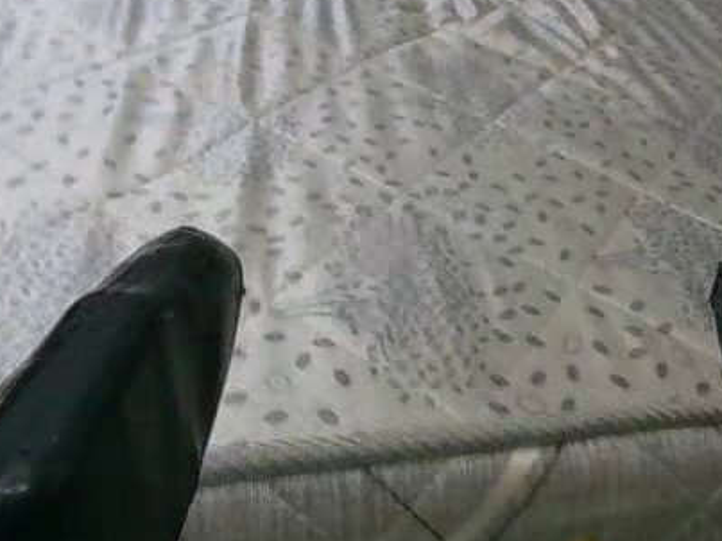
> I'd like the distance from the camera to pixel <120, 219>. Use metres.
0.331 m
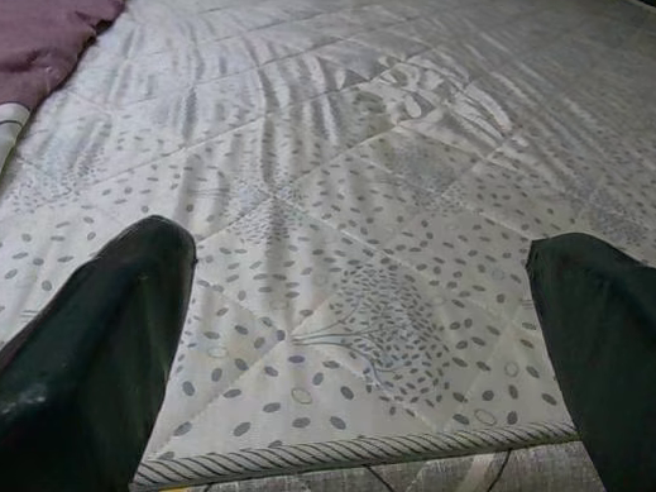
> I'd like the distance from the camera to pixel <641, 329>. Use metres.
0.070 m
